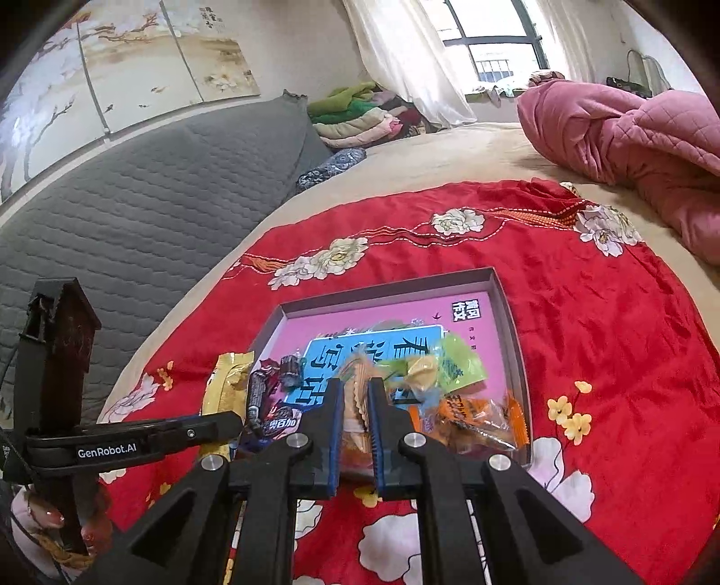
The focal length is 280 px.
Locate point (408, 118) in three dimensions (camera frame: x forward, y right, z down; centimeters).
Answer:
(175.8, 41.0, -155.4)

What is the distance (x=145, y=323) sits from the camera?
22.79 inches

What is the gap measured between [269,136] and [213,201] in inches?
22.88

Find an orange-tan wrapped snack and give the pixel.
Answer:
[356,405]

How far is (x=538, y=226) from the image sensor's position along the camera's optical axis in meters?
0.35

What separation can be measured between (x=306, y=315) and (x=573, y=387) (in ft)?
1.12

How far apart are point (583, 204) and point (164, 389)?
76.0cm

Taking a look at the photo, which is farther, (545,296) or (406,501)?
(545,296)

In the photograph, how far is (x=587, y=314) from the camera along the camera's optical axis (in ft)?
0.70

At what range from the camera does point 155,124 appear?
0.70 meters

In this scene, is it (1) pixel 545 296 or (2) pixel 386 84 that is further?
(2) pixel 386 84

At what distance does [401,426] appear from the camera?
87 millimetres

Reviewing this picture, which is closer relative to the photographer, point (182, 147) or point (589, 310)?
point (589, 310)

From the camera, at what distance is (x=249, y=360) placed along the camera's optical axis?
19.5 cm

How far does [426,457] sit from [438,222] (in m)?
0.44

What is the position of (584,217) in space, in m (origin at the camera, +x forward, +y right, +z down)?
(0.300, 0.354, -0.152)

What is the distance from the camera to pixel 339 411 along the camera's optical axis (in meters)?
0.10

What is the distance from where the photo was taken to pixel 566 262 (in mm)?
274
